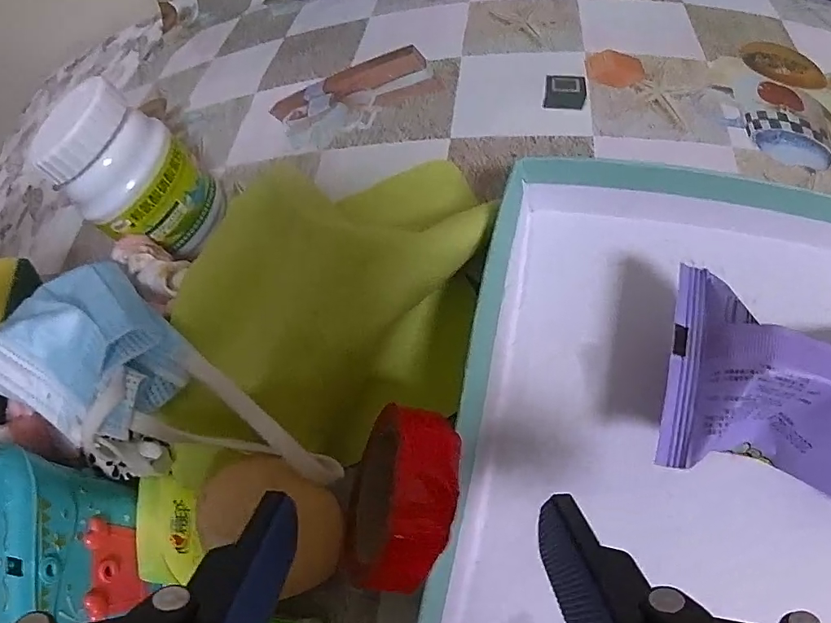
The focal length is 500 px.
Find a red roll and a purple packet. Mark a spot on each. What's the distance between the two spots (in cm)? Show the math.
Red roll: pixel (413, 488), depth ≈ 12.8 cm
Purple packet: pixel (771, 398), depth ≈ 11.5 cm
Offset in the image plane ≈ 10.4 cm
Depth offset = 12.8 − 11.5 = 1.3 cm
Straight-line distance = √(offset in the image plane² + depth offset²) = √(10.4² + 1.3²) = 10.5 cm
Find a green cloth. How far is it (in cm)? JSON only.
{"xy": [323, 300], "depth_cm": 15.8}
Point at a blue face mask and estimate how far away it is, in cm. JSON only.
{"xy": [79, 349], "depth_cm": 14.1}
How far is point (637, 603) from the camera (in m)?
0.073
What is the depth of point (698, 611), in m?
0.067
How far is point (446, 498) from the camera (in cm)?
12.7
